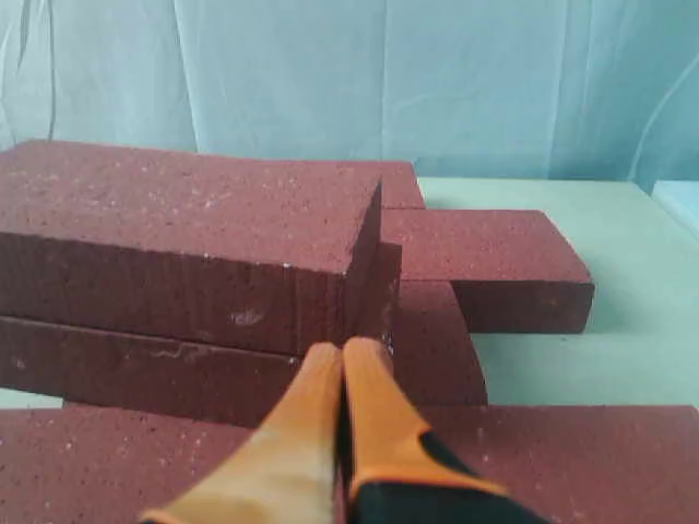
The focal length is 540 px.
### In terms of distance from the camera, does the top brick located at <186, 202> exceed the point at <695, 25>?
No.

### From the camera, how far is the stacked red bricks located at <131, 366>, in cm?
Approximately 27.4 centimetres.

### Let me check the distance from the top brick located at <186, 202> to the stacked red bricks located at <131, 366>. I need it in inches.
Approximately 3.4 inches.

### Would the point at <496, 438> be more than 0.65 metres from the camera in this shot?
No.

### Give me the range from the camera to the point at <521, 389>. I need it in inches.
Approximately 15.1 inches.

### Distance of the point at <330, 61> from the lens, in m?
Approximately 0.623 metres.

